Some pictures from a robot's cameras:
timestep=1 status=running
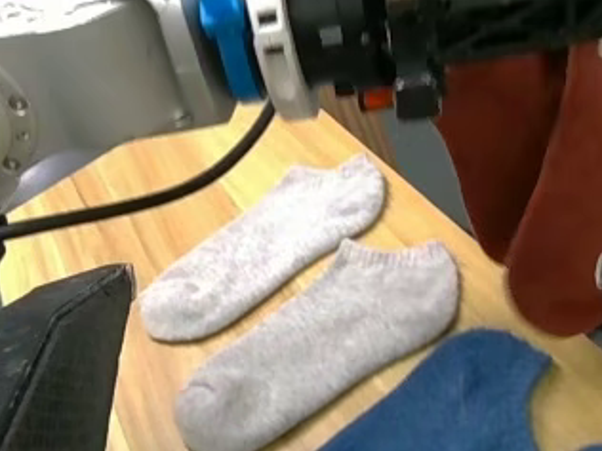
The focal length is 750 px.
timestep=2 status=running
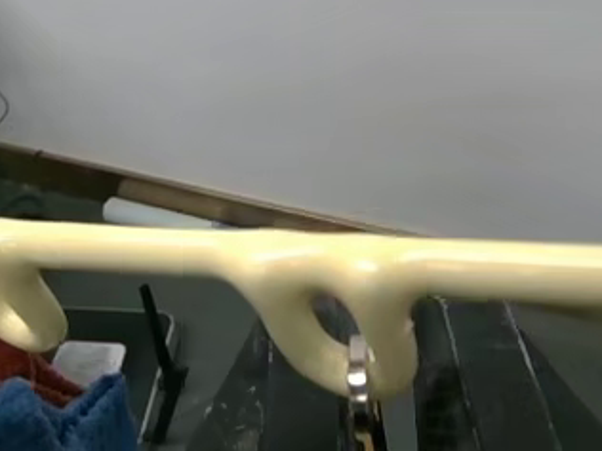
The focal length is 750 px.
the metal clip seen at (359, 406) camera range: 6.9 centimetres
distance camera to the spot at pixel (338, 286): 6.6 centimetres
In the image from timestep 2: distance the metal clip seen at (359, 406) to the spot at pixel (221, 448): 1.3 centimetres
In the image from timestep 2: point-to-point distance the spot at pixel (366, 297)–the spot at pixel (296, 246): 0.8 centimetres
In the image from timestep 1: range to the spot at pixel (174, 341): 47.8 centimetres
